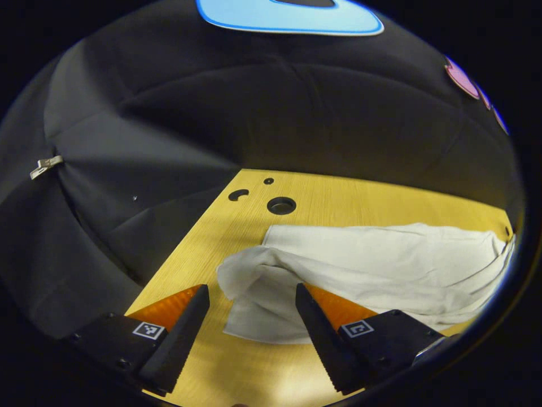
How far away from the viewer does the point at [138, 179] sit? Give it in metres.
0.378 m

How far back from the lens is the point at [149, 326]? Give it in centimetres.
5.6 cm

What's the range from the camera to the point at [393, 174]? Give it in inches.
13.2 in

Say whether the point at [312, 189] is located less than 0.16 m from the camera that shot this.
no

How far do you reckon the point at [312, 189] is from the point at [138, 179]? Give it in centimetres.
43.7 cm

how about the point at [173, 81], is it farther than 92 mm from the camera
yes

